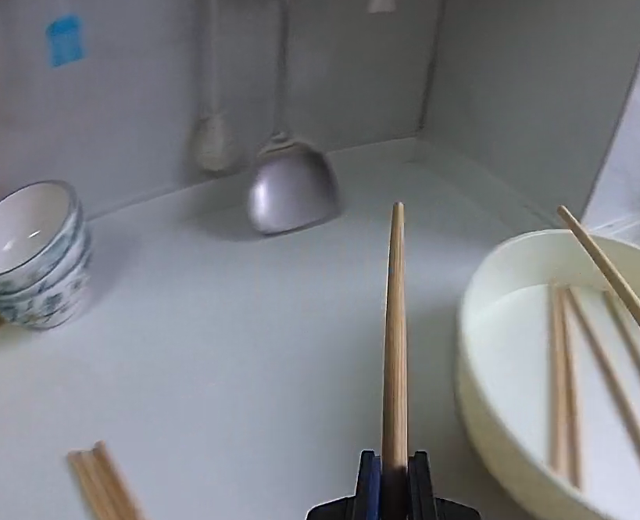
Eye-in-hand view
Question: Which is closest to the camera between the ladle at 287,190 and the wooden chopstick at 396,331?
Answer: the wooden chopstick

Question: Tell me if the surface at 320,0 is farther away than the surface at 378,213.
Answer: no

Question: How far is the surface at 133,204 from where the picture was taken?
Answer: about 19.2 inches

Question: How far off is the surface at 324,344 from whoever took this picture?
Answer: about 15.4 inches

